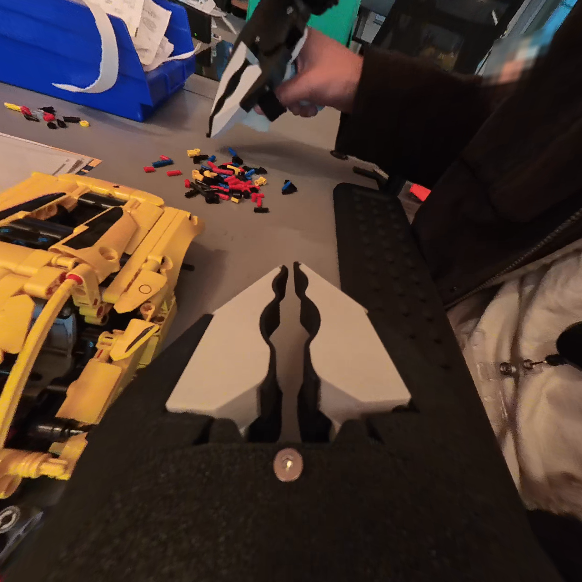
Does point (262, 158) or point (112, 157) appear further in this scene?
point (262, 158)

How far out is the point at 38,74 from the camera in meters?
0.305

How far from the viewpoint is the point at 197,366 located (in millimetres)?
75

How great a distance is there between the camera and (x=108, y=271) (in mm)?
133

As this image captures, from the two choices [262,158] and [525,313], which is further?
[262,158]

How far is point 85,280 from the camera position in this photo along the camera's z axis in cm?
11.5

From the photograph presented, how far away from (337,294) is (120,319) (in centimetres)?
12.0

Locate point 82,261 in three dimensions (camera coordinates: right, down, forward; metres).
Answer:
(-0.099, -0.014, 0.121)

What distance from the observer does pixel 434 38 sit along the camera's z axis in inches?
33.34

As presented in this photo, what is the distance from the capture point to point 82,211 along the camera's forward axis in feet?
0.535

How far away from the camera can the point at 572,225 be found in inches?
6.94

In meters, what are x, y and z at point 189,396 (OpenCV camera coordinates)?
(-0.027, 0.028, 0.067)

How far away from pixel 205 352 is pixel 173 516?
0.041 m

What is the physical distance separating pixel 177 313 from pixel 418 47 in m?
1.248

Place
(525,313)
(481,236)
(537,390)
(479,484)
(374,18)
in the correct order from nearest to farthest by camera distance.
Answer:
(479,484) → (537,390) → (525,313) → (481,236) → (374,18)

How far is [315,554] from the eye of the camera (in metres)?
0.040

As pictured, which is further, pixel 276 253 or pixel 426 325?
pixel 276 253

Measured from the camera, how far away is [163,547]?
0.133ft

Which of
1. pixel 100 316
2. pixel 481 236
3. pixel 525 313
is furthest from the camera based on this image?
pixel 481 236

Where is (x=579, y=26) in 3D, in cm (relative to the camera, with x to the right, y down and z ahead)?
(21.0, -19.3, 17.9)

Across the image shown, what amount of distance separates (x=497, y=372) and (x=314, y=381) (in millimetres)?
214

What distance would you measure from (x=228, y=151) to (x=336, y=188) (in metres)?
0.163

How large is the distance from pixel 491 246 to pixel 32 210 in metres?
0.334
